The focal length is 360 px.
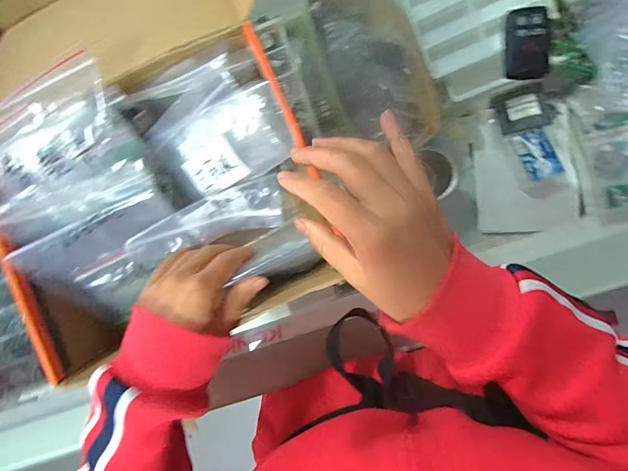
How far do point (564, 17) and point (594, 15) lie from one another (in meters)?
0.02

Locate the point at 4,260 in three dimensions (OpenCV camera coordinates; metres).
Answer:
(-0.261, 0.021, 0.281)

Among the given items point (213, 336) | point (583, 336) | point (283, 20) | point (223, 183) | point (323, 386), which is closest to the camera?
point (583, 336)

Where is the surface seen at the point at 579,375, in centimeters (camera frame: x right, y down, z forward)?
(13.8, 7.3, 21.6)

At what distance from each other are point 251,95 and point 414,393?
0.885ft

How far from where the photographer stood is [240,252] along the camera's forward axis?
0.29 m

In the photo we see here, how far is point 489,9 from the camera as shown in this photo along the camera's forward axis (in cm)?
55.4

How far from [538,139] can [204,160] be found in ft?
1.77

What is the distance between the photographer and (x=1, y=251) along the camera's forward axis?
0.29 meters

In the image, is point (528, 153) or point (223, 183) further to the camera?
point (528, 153)

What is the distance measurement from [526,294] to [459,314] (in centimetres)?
3.8

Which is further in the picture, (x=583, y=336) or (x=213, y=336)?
(x=213, y=336)

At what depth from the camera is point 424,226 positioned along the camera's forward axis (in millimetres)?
212

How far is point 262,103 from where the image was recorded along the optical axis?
291 millimetres

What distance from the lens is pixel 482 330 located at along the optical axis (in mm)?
217

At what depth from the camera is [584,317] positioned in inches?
9.01

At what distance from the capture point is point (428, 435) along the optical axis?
22.7 centimetres

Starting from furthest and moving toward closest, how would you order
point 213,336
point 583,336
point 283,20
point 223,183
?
1. point 283,20
2. point 223,183
3. point 213,336
4. point 583,336

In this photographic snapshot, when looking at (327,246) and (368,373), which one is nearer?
(327,246)

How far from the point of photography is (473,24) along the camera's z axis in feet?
1.83

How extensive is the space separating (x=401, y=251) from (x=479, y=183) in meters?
0.51

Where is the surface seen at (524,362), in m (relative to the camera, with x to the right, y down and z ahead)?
(0.111, 0.067, 0.216)

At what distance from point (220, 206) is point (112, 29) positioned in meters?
0.33
